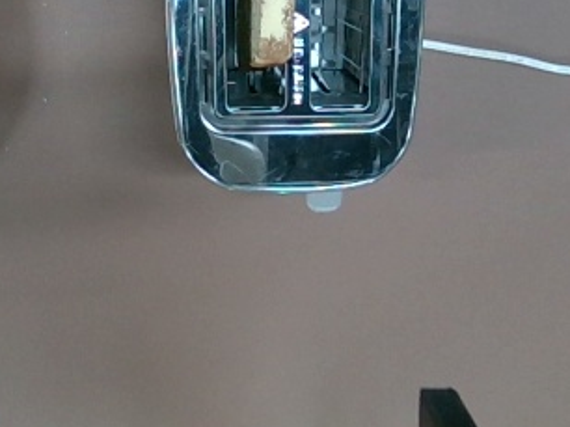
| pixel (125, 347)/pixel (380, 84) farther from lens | pixel (125, 347) |
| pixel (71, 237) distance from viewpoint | 64.7 centimetres |
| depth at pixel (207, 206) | 64.7 centimetres |
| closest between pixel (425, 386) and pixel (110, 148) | pixel (110, 148) |
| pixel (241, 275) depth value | 67.2 centimetres |
